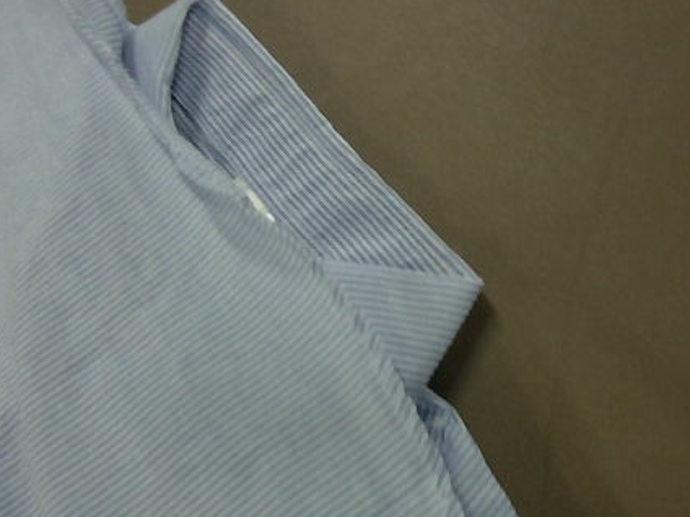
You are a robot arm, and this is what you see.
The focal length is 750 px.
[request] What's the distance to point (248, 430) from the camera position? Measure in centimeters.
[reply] 23.1 centimeters
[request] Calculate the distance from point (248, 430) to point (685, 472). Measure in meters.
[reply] 0.128 meters
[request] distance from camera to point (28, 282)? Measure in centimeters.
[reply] 29.5 centimeters
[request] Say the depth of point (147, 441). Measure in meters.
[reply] 0.252 meters
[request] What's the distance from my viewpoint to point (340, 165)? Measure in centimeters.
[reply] 26.1 centimeters
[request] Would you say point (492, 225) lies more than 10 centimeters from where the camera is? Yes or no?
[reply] Yes
